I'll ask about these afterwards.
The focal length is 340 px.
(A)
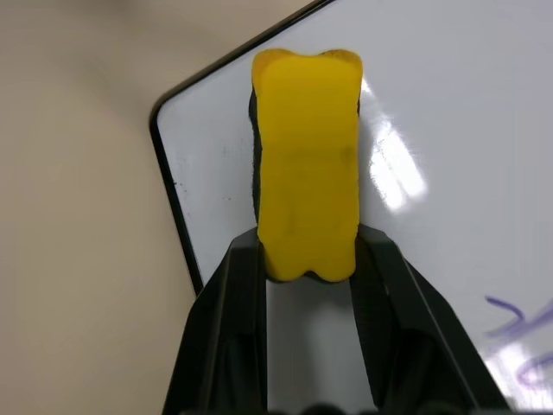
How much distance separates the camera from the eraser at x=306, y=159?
As far as I can tell, the eraser at x=306, y=159 is 9.0 centimeters from the camera.

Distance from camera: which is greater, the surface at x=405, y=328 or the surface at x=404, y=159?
Between the surface at x=405, y=328 and the surface at x=404, y=159, the one lying at greater depth is the surface at x=404, y=159.

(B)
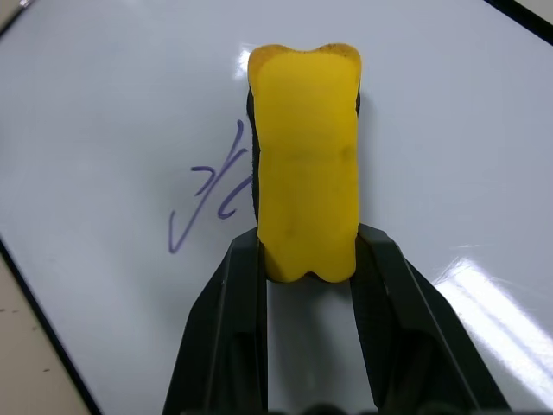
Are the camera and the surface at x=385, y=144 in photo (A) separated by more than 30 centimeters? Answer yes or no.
No.

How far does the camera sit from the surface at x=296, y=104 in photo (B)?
The surface at x=296, y=104 in photo (B) lies at roughly 9.2 centimeters from the camera.

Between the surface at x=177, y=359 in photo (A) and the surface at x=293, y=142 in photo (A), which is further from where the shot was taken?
Depth comparison of the surface at x=293, y=142 in photo (A) and the surface at x=177, y=359 in photo (A): the farther is the surface at x=293, y=142 in photo (A).

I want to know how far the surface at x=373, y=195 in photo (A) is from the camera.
The surface at x=373, y=195 in photo (A) lies at roughly 12.0 centimeters from the camera.

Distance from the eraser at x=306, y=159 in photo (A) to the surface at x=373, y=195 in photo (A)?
As the crow flies, the surface at x=373, y=195 in photo (A) to the eraser at x=306, y=159 in photo (A) is 4.1 centimeters.

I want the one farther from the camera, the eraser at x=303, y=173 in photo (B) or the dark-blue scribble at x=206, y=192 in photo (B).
From the camera's viewpoint, the farther of the eraser at x=303, y=173 in photo (B) and the dark-blue scribble at x=206, y=192 in photo (B) is the dark-blue scribble.

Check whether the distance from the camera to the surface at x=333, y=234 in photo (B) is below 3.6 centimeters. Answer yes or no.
No.

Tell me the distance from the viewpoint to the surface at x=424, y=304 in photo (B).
The camera sees the surface at x=424, y=304 in photo (B) at a depth of 6.6 centimeters.

